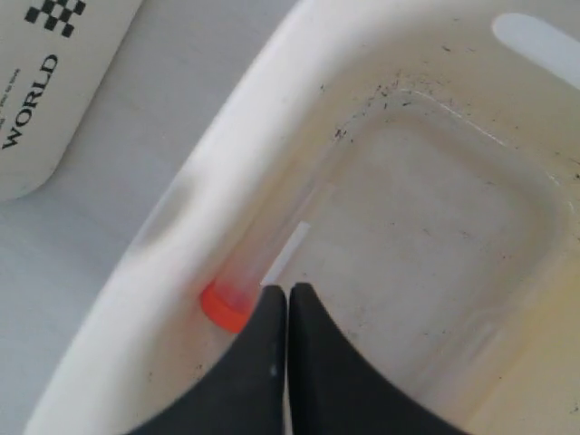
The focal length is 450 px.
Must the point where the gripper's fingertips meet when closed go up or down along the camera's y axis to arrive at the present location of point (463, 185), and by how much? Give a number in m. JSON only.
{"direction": "up", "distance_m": 0.040}

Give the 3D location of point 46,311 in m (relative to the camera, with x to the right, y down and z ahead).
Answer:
(-0.164, 0.076, 0.306)

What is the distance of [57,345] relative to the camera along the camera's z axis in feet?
1.005

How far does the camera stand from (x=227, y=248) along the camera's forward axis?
278 mm

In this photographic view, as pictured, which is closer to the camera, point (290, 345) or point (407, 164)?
point (290, 345)

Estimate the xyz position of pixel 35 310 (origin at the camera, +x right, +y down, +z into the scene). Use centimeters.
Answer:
(-17.2, 7.5, 30.7)

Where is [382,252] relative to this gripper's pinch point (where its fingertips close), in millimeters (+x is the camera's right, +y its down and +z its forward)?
(56, -1, 143)

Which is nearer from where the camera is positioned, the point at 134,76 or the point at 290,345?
the point at 290,345

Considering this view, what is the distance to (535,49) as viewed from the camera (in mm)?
167

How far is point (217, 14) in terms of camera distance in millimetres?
271

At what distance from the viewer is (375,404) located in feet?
0.222

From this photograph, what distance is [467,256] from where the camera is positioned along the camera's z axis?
255mm

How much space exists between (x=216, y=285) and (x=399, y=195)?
126 millimetres

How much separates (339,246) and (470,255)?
0.074 m

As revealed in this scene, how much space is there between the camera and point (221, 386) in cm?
7.2

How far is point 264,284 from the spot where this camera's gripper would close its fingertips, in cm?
15.9

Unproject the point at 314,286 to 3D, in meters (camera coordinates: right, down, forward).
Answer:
(0.015, 0.053, 0.272)

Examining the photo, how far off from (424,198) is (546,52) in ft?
0.351

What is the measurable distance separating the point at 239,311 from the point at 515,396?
167 millimetres

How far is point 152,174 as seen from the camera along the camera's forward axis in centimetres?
28.5

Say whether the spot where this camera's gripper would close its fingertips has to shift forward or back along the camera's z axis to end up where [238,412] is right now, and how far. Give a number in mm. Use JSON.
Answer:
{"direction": "back", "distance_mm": 56}

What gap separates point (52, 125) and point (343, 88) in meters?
0.167

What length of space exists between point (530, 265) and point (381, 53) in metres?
0.143

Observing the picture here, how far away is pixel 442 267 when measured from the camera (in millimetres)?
258
